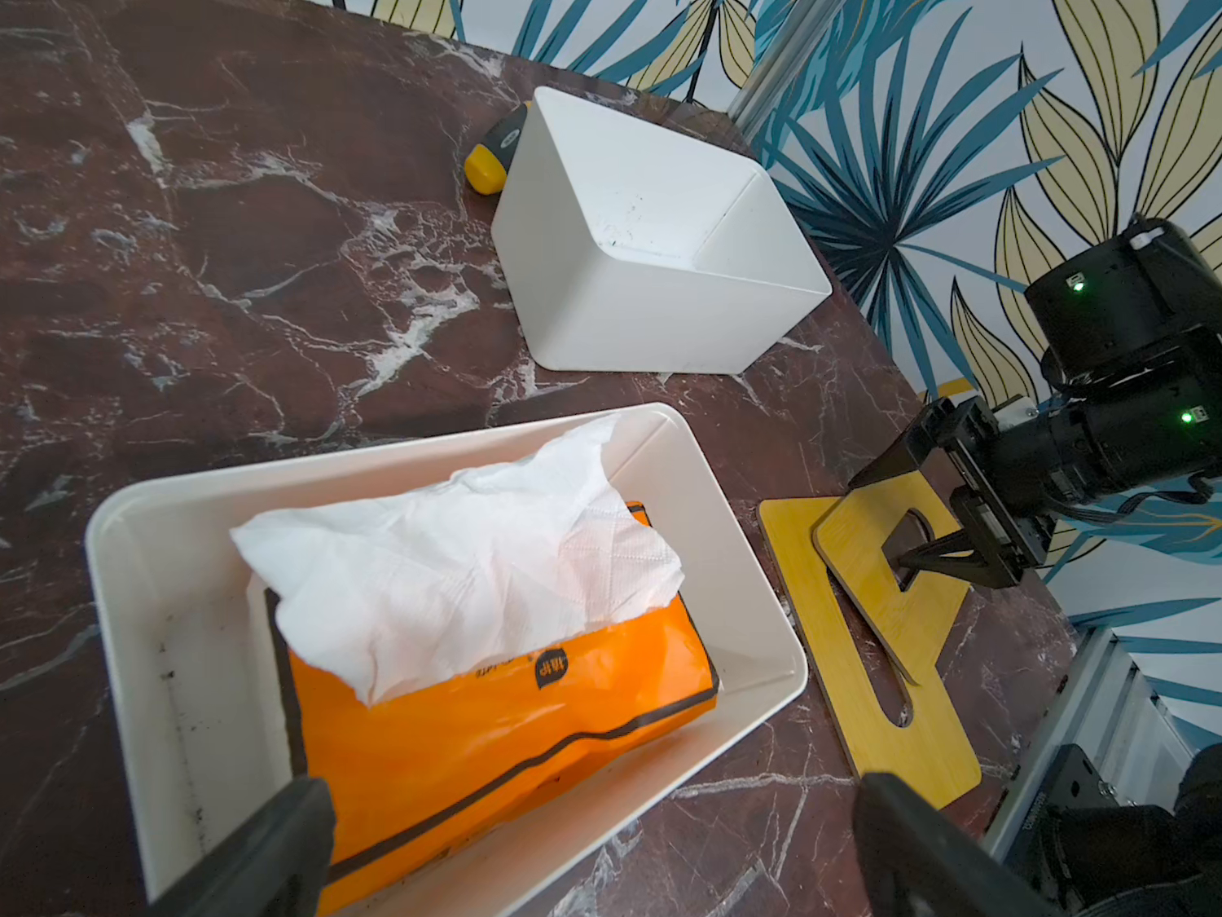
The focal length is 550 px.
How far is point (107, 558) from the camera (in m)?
0.137
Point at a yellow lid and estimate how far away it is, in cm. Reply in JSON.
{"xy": [481, 168], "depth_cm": 38.8}
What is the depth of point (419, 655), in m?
0.162
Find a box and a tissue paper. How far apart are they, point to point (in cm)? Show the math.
Box: pixel (628, 218), depth: about 43.8 cm
Tissue paper: pixel (432, 582), depth: about 16.7 cm
Gap across the image: about 24.1 cm
Depth gap = 43.8 - 16.7 = 27.1 cm
Total distance = sqrt(gap across the image^2 + depth gap^2) = sqrt(24.1^2 + 27.1^2) = 36.3 cm
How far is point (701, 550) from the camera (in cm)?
25.6
